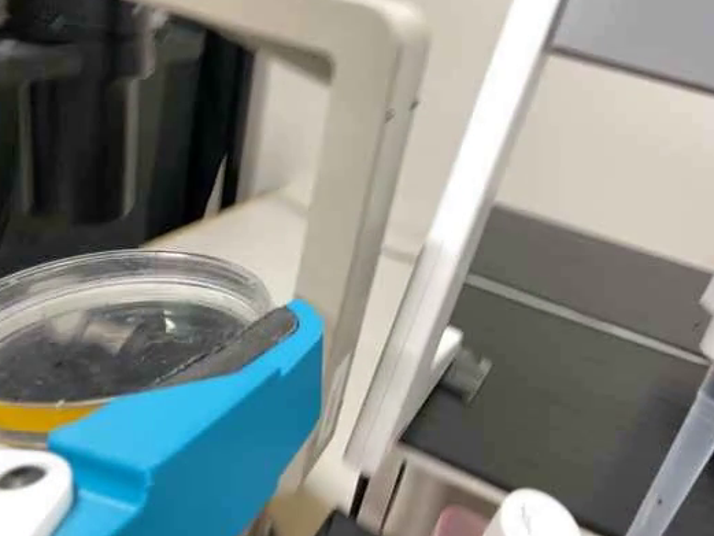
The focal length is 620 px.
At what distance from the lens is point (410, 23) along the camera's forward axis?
22.8 centimetres

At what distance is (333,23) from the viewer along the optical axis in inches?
8.92

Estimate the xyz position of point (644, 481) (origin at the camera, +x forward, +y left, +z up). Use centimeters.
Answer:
(37.4, -17.4, -12.9)

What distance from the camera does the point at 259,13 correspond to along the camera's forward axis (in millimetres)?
236

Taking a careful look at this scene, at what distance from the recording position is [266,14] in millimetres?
236

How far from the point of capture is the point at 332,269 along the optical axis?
259 millimetres

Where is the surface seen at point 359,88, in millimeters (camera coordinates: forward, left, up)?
(229, -1, 67)

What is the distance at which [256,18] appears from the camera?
0.24 meters

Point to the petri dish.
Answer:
(88, 358)

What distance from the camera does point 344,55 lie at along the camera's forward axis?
0.23 meters

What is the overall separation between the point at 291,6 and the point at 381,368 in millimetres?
177

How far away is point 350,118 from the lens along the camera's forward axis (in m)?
0.23
